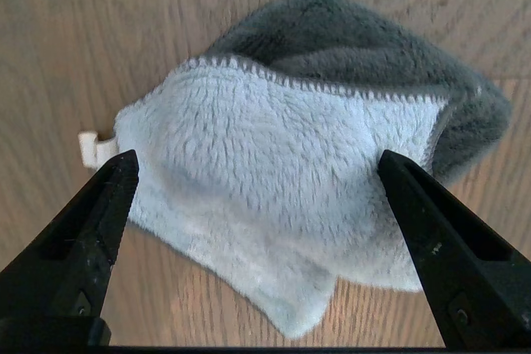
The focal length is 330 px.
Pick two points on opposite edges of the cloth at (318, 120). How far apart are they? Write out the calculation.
True size: about 14.8 cm
Opposite edges: (207, 269), (392, 22)
Apparent size = sqrt((392 - 207)^2 + (269 - 22)^2) = 309 px
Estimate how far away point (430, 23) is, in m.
0.13
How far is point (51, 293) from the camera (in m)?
0.06
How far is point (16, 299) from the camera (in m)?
0.06
